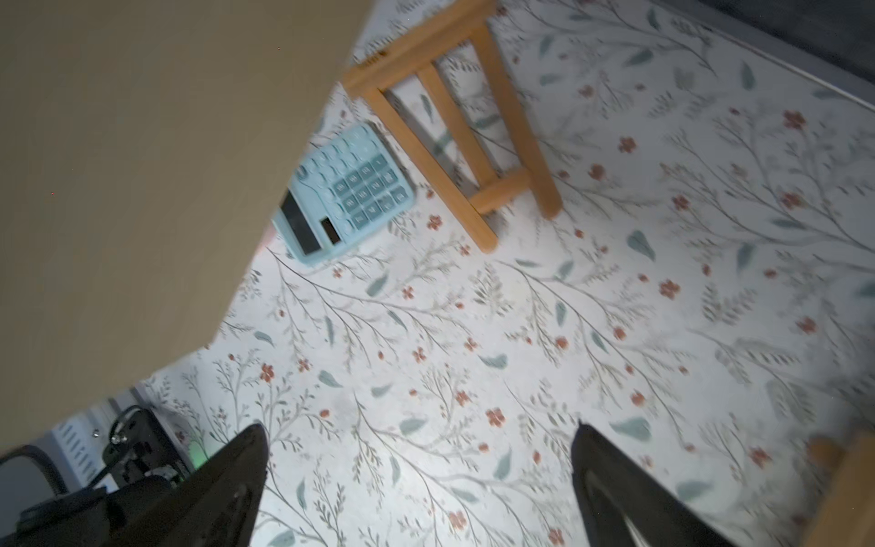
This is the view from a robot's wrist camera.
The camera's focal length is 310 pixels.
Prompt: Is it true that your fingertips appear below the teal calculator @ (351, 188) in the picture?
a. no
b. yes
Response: b.

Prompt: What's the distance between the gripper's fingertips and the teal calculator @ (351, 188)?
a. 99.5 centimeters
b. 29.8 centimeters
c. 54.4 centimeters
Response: b.

